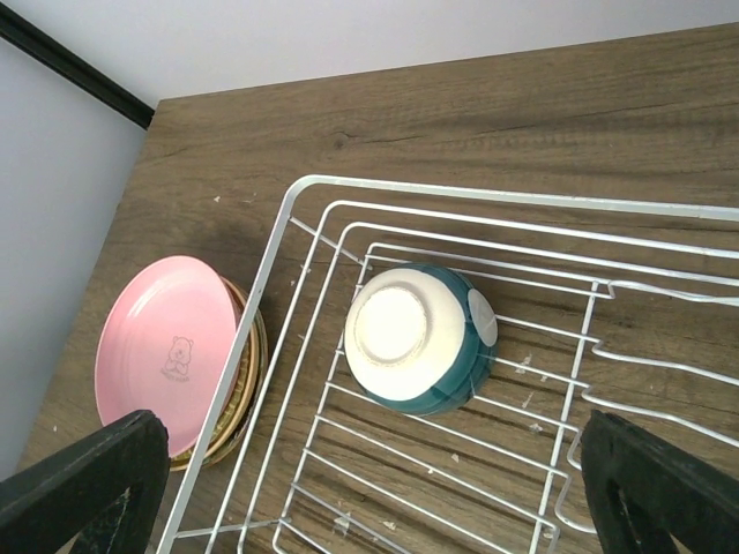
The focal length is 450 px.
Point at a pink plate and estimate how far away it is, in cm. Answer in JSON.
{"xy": [168, 335], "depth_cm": 47.3}
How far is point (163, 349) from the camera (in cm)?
47.1
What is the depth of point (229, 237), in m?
0.534
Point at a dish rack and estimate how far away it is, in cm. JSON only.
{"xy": [547, 266], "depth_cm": 35.0}
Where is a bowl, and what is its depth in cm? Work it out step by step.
Pixel: (422, 328)
Endpoints: (344, 339), (497, 339)
Apparent size = 497 - 344 = 153 px
Real size ~ 10.8 cm
Distance = focal length * real size / apparent size = 450 * 10.8 / 153 = 31.8 cm
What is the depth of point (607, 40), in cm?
38.3
